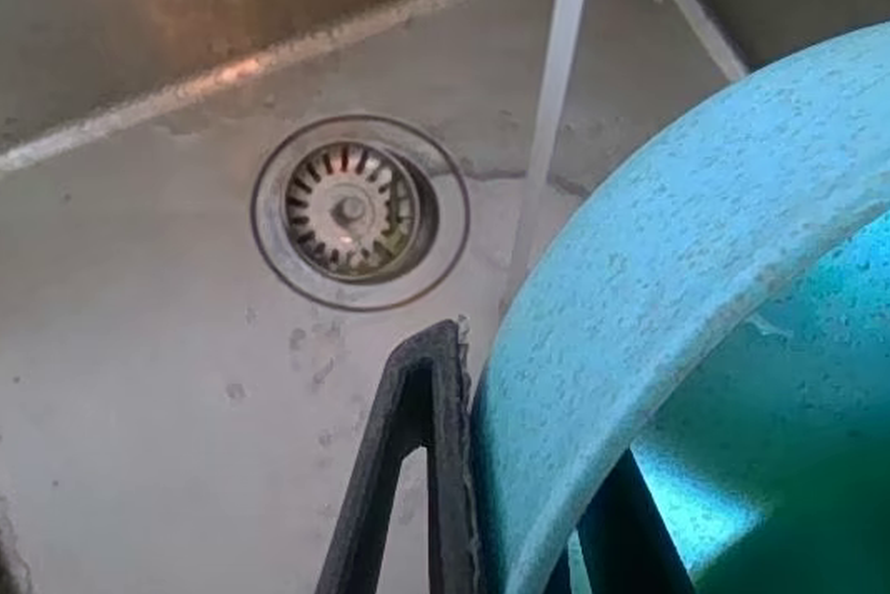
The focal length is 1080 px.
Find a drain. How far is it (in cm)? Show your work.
Pixel: (360, 202)
Edge pixels: (254, 213), (465, 213)
Apparent size = 465 - 254 = 211 px
Actual size ≈ 12.0 cm
Depth = focal length * actual size / apparent size = 1080 * 12.0 / 211 = 61.4 cm
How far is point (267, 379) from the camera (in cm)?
57.4
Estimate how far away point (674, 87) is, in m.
0.631
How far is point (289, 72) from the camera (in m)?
0.633
